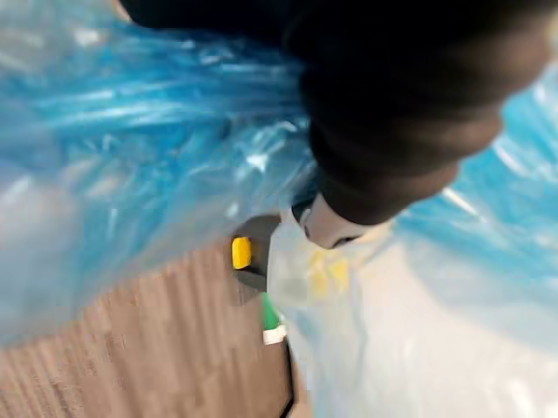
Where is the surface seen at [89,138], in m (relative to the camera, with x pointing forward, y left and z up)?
(0.068, 0.051, 0.020)

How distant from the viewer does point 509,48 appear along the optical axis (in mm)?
39

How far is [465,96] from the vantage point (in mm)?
44

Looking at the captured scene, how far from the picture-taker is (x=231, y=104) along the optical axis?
7.0 centimetres

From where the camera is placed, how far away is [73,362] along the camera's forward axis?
0.614m

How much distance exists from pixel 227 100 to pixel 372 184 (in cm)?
4.4

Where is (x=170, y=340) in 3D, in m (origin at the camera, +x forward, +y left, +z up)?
(0.848, 0.377, -0.401)

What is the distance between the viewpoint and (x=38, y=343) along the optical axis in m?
0.550

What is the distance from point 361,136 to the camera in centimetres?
5.7

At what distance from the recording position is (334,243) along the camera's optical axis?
0.362 feet

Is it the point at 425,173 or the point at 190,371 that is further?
the point at 190,371

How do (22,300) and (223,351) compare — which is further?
(223,351)

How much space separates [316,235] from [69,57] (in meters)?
0.088

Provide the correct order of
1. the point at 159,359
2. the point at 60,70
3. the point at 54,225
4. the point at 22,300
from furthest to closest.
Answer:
the point at 159,359 > the point at 22,300 > the point at 54,225 > the point at 60,70

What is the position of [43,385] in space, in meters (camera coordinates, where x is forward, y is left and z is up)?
(0.561, 0.531, -0.367)

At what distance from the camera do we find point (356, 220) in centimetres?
8.2

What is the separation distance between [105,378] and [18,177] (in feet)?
2.804

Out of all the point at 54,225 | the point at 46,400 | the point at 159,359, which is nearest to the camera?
the point at 54,225

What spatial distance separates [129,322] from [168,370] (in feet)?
0.789

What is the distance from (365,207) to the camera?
0.258 ft

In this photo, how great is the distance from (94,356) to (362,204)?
0.849 metres

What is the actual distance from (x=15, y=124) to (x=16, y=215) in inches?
1.28

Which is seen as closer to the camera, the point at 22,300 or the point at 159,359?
the point at 22,300
